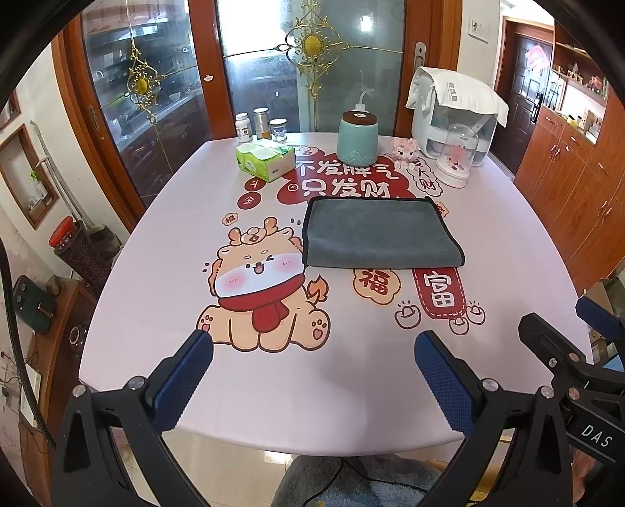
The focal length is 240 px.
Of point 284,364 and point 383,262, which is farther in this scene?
point 383,262

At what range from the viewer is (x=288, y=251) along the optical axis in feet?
1.417

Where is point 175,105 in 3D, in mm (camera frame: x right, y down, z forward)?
(-562, -660, 716)

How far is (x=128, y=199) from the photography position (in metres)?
1.053

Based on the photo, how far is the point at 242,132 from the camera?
709 millimetres

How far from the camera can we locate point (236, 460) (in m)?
0.747

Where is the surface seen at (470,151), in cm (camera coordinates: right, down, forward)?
(42.4, -30.0, 48.4)

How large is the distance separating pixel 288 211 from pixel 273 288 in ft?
0.613

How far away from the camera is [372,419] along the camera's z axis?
0.259 m

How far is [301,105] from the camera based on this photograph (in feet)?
2.377

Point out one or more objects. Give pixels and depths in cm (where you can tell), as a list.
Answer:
- grey towel (377,234): 43.7 cm
- green tissue box (266,160): 52.5 cm
- glass dome (457,156)
- pink printed table (156,281): 40.1 cm
- teal canister (358,137): 53.1 cm
- covered white appliance (455,113): 50.5 cm

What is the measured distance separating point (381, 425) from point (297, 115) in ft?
3.021

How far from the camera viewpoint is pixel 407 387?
0.281m

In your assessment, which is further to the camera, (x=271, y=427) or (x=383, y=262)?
(x=383, y=262)

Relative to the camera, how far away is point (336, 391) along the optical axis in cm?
28.6

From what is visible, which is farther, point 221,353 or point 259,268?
point 259,268

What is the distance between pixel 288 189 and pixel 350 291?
0.985 feet

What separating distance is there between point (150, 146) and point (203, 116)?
1.110ft
